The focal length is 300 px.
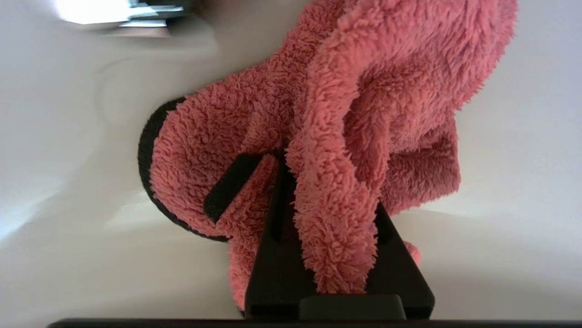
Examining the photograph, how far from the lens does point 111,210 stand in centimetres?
12.3

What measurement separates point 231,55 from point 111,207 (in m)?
0.08

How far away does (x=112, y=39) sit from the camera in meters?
0.10

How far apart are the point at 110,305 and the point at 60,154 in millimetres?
76

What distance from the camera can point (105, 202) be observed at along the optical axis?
122 millimetres

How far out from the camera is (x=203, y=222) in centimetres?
12.5

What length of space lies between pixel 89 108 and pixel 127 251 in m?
0.06

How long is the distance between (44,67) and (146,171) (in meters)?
0.05

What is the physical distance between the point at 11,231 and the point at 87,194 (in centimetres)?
3.5

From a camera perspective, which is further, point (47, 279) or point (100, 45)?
point (47, 279)

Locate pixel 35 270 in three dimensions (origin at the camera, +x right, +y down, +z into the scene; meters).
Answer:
(-0.112, 0.045, 0.127)

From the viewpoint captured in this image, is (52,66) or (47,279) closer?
(52,66)

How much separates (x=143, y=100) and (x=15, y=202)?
6.7cm

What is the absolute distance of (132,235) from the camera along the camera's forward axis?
129mm

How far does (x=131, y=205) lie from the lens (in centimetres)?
12.4

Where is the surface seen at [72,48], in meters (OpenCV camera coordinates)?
(-0.073, -0.040, 0.097)

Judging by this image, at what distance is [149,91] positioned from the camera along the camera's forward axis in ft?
0.35

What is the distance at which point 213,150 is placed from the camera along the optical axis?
11.9 centimetres

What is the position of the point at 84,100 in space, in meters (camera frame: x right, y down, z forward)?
(-0.074, -0.024, 0.104)

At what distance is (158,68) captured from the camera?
0.342 ft
